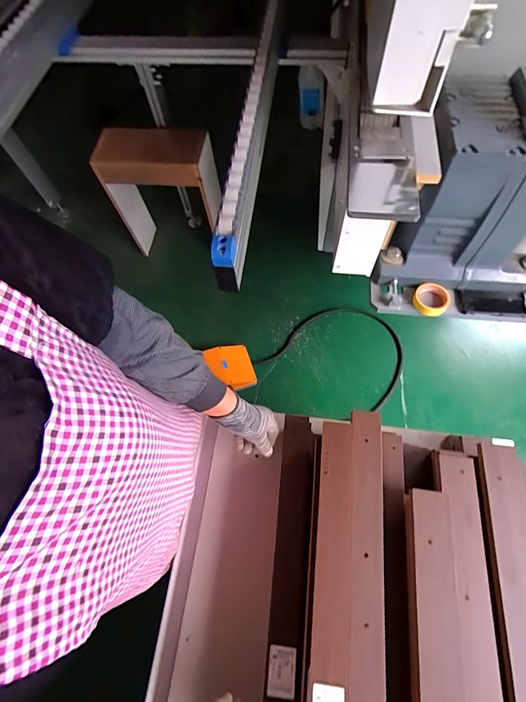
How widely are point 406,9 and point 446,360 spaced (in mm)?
1268

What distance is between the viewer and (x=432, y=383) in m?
1.46

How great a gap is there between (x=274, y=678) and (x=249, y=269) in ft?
4.83

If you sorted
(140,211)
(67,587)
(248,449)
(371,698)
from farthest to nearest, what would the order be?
1. (140,211)
2. (248,449)
3. (371,698)
4. (67,587)

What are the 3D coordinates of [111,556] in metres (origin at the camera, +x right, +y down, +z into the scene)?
(-0.124, 0.168, 0.277)

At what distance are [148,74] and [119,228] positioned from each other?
95.4 cm

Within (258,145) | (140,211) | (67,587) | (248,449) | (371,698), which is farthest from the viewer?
(140,211)

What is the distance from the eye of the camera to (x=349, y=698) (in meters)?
0.45

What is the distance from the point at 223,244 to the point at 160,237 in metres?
1.44

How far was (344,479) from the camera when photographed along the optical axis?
21.22 inches

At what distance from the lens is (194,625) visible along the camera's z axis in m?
0.65

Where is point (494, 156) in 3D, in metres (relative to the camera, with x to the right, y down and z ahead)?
(0.451, -0.379, 0.661)

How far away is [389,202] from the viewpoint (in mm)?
821

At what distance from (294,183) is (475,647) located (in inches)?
65.81

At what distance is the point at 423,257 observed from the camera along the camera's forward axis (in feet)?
2.95

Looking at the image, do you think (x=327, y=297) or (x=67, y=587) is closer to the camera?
(x=67, y=587)

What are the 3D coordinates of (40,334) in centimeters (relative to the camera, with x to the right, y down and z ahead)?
(-15.8, -1.2, 24.1)

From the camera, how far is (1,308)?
21.9 centimetres

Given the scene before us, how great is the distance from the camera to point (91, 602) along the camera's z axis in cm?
25.5

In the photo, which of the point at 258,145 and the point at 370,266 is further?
the point at 370,266

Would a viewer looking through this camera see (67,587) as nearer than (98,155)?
Yes

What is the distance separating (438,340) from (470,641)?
1.20 meters

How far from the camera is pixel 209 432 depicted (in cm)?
74.7
